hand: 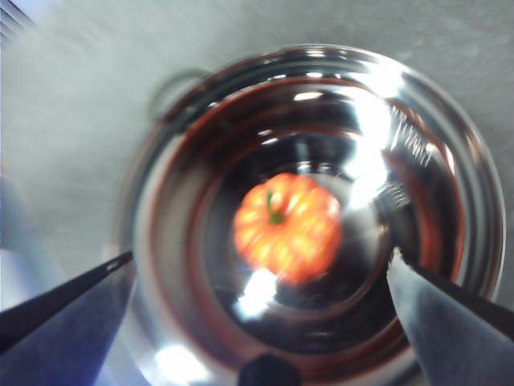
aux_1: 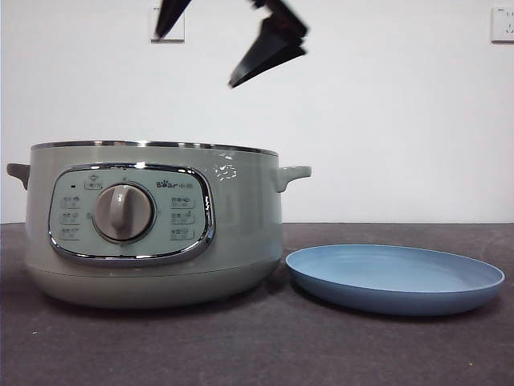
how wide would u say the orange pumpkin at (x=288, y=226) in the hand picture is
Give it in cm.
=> ~7.6 centimeters
